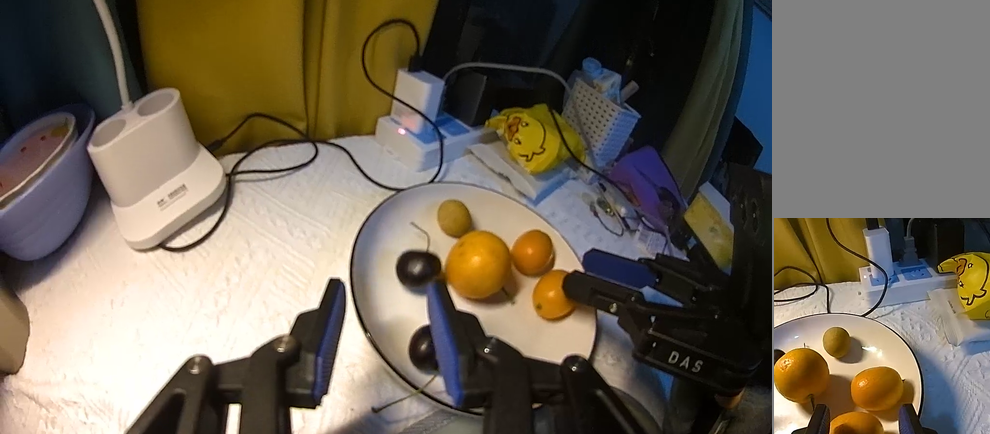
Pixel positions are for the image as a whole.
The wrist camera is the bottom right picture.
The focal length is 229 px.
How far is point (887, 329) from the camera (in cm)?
19.5
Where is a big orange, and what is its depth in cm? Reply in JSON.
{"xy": [801, 374], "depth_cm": 15.8}
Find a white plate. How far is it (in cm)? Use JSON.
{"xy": [897, 344], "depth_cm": 18.5}
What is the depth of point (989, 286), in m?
0.18
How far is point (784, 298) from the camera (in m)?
0.33
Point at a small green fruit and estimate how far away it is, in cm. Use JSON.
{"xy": [836, 341], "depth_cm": 20.0}
